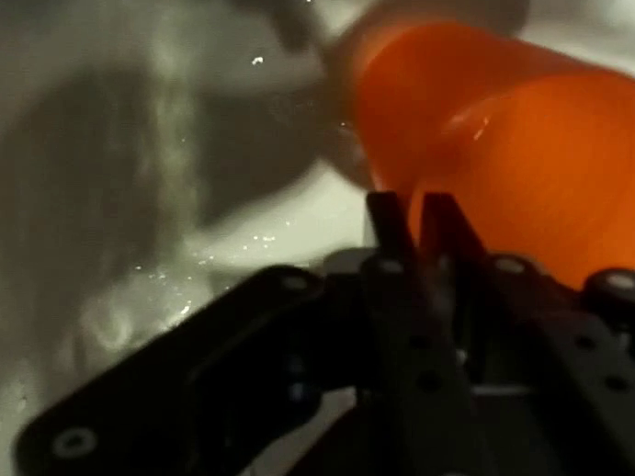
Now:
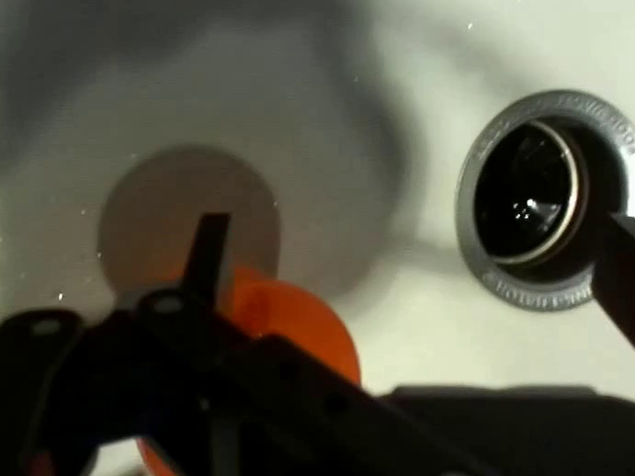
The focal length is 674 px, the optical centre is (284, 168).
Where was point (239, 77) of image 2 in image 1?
out of view
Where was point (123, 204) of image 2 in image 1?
out of view
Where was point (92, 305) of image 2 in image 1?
[296, 70]
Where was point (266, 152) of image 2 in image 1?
out of view
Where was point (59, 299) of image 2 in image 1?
[259, 61]
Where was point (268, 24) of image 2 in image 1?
out of view
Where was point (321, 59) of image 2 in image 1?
out of view
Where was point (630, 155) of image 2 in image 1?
out of view
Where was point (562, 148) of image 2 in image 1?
out of view
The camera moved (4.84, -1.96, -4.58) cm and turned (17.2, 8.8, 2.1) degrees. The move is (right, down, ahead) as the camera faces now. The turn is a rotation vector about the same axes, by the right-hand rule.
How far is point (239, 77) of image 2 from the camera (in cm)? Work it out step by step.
Match in image 1: out of view, so can't triangulate
Depth by eye ≈ 29.5 cm
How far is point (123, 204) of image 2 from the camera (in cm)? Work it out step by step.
Match in image 1: out of view, so can't triangulate
Depth by eye ≈ 28.6 cm
